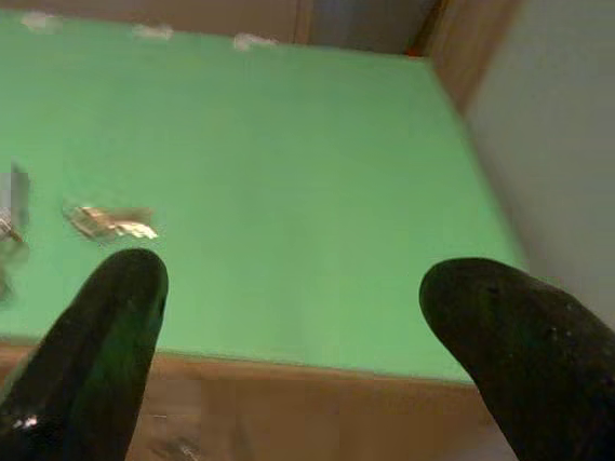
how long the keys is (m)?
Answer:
Probably 0.051 m.
